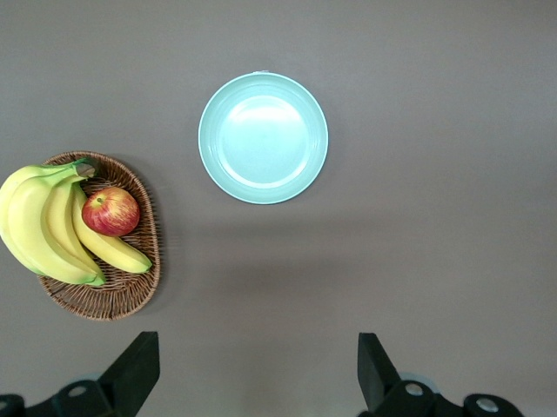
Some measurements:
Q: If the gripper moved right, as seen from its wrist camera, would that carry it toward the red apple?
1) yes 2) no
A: 2
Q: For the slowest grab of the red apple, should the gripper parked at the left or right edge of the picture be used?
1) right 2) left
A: 1
